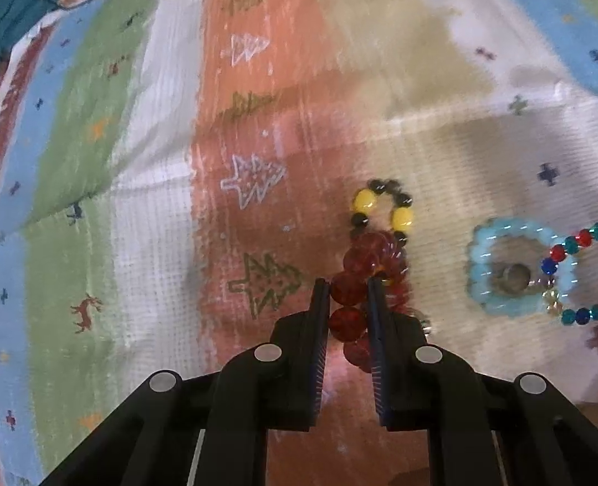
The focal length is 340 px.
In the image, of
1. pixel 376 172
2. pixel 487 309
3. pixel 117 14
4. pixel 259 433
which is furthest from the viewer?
pixel 117 14

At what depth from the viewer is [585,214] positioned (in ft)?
0.537

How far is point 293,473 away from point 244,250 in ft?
0.428

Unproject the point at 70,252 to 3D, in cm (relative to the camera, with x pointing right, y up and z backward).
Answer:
(-17.8, -1.3, -22.1)

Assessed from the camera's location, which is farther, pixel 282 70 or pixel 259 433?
pixel 282 70

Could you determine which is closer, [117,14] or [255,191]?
[255,191]

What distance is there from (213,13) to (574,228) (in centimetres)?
36.3

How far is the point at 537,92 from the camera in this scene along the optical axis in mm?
183

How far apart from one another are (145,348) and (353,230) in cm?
14.7

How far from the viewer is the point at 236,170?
217 millimetres

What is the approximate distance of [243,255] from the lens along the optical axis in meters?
0.199

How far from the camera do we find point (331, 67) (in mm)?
231

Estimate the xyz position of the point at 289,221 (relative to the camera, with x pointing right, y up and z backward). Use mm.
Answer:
(-6, 13, -203)

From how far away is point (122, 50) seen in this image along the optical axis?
0.943ft

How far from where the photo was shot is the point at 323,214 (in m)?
0.200

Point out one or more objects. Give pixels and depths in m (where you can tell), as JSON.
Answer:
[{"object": "red bead bracelet", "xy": [349, 289]}, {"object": "striped cloth", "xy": [397, 36], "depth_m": 0.230}, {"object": "yellow-and-black bead bracelet", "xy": [386, 202]}, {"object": "light-blue bead bracelet", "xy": [494, 277]}]

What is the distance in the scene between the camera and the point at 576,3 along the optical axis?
21.6 cm

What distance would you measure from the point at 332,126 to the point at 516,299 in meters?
0.158
